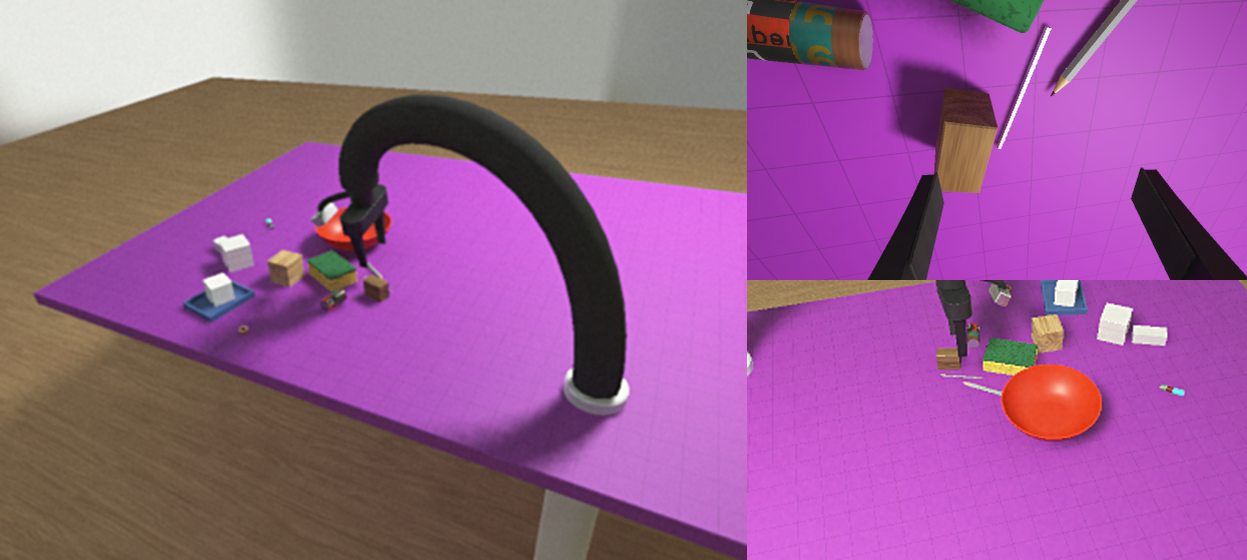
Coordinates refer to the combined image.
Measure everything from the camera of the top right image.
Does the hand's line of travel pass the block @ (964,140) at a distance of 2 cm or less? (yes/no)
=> No
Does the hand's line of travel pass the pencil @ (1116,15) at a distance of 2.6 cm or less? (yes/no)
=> No
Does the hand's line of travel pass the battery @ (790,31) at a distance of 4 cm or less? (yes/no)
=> No
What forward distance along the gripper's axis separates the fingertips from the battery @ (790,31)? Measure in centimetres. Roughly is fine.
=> 4 cm
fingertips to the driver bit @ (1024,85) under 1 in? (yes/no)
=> No
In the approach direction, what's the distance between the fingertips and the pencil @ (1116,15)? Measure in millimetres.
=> 78 mm
